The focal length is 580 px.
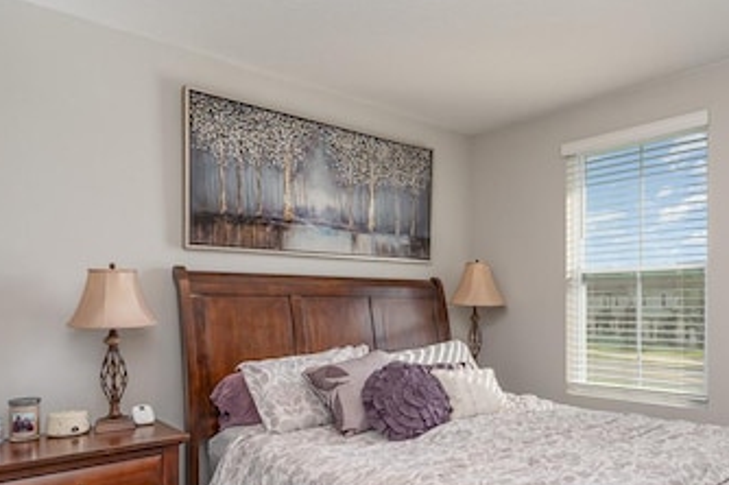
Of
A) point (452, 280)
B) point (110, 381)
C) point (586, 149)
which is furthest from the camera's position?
point (452, 280)

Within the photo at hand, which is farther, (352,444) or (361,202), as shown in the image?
(361,202)

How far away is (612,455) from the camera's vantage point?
6.12ft

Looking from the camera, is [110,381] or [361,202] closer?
[110,381]

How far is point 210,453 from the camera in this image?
2.89 metres

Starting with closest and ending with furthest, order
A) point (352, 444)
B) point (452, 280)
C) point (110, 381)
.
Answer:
point (352, 444) < point (110, 381) < point (452, 280)

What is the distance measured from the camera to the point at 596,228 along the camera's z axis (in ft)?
11.4

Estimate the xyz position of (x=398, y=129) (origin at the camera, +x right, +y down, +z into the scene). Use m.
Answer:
(0.27, -0.74, 4.07)

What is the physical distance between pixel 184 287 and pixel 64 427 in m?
0.81

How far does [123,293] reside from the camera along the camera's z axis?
2.70 metres

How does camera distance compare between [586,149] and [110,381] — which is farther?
[586,149]

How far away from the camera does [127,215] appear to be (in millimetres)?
3118

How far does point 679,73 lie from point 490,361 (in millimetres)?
2281

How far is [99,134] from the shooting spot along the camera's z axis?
3.09 m

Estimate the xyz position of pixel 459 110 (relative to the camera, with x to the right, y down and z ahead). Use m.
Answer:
(0.66, -0.86, 3.92)

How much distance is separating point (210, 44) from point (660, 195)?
2.51 meters

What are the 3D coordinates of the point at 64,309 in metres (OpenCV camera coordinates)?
(-1.28, 0.32, 2.92)

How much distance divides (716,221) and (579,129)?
3.65 feet

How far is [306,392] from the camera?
279 centimetres

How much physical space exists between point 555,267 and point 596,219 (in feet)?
1.40

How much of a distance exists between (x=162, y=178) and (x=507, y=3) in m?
1.86

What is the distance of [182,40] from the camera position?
3244 millimetres

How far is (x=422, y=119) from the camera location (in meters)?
4.16
